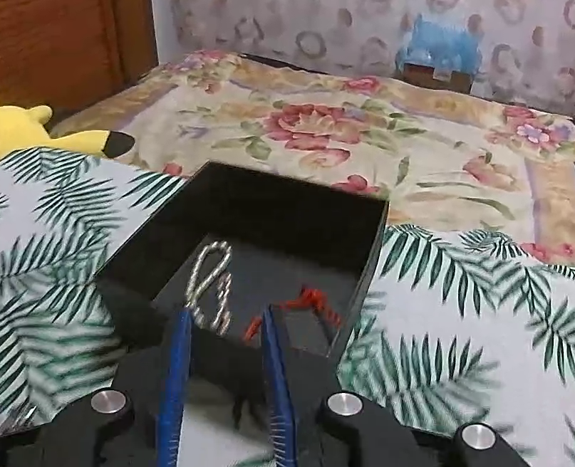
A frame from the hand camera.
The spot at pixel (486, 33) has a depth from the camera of 1.675 meters.
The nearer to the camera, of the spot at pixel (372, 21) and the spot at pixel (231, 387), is the spot at pixel (231, 387).
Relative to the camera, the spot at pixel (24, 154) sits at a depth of 0.428 meters.
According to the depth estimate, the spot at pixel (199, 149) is 0.999 meters from the camera.
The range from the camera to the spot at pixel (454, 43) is 1.715 meters.
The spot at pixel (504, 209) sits 0.837 meters from the camera.
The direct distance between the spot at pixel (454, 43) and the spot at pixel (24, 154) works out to 1.817 meters.
